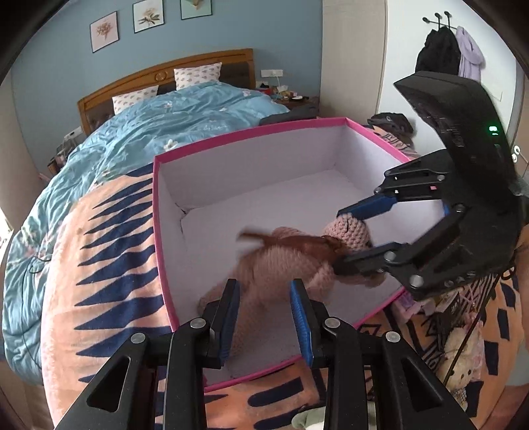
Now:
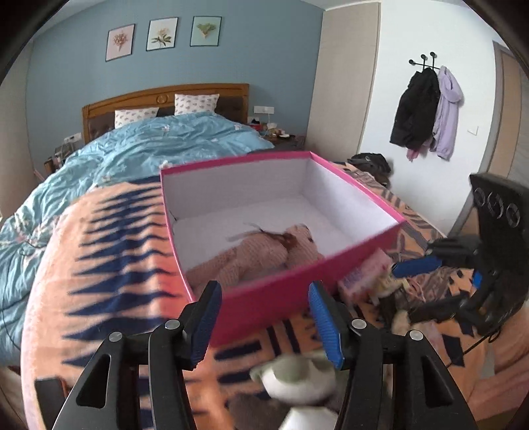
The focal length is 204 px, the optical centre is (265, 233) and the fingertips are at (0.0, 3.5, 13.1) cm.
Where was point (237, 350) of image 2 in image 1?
[274, 394]
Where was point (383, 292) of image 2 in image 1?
[440, 306]
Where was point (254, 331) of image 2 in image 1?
[294, 369]
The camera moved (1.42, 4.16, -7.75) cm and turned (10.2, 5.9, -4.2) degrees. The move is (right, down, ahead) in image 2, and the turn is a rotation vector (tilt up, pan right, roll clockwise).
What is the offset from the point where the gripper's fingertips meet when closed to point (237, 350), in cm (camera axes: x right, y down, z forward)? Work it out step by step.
Same point in image 1: (274, 394)
Lens distortion: too large to triangulate
Depth ≈ 19.2 cm
Right of the camera ≈ -3.0 cm
Down from the camera ≈ 12.6 cm
Offset = (right, down, depth) - fingertips = (-3.0, 12.6, 19.2) - (0.0, 3.5, 13.1) = (-3.0, 9.1, 6.1) cm
Would closing now pinch that exact spot? no
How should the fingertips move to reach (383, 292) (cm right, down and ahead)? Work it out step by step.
Same point in image 1: (440, 306)
Lens distortion: too large to triangulate
Depth ≈ 23.5 cm
Right of the camera ≈ 15.9 cm
Down from the camera ≈ 8.1 cm
Offset = (right, down, depth) - fingertips = (15.9, 8.1, 23.5) - (0.0, 3.5, 13.1) = (15.9, 4.6, 10.4) cm
Would closing now pinch that exact spot? no
